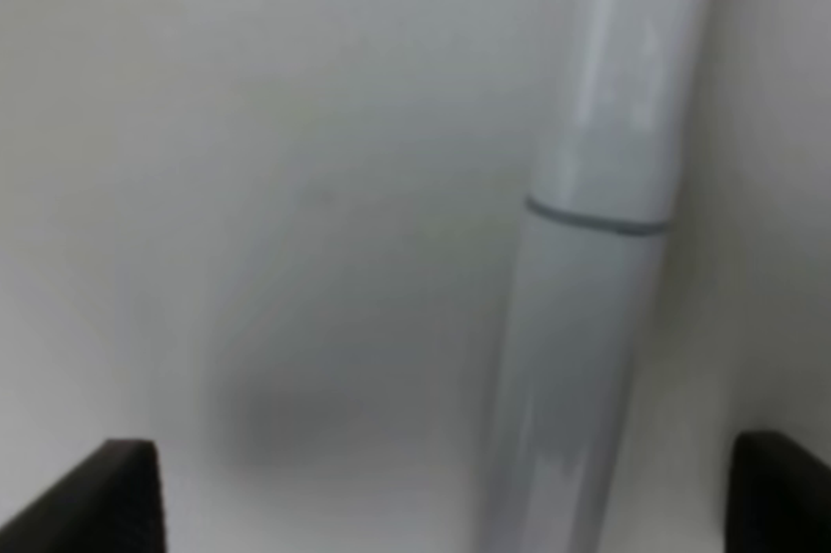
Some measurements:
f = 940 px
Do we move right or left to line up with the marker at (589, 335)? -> right
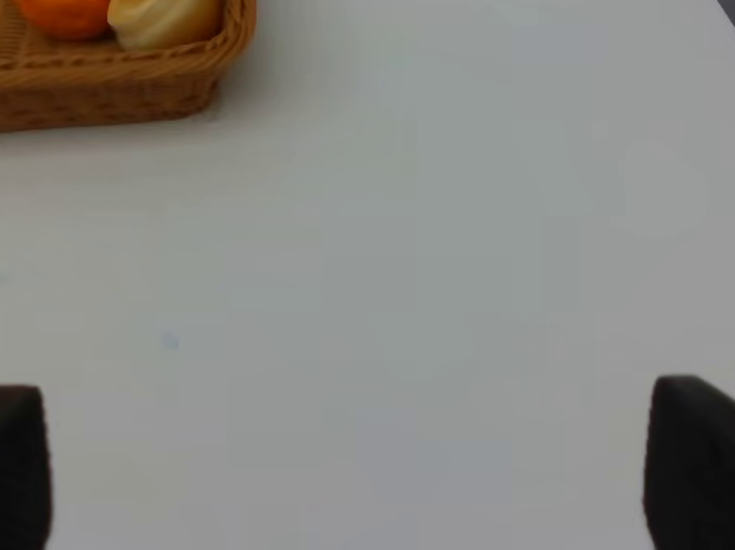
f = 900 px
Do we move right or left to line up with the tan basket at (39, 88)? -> left
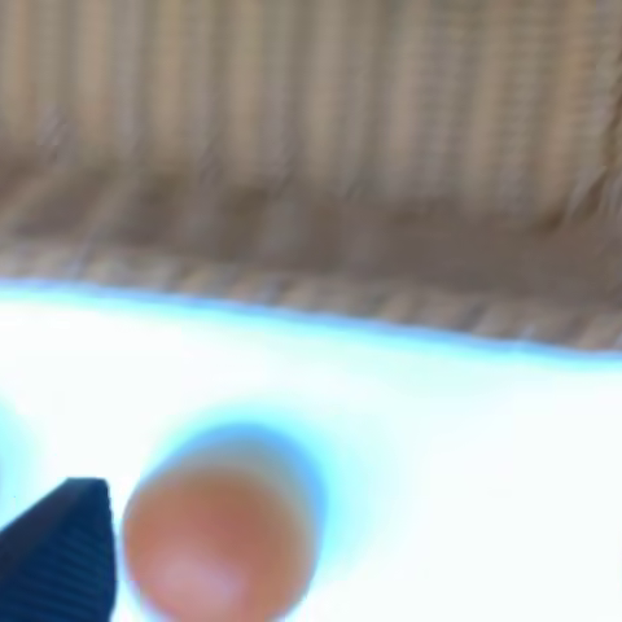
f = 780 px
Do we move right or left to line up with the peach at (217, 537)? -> left
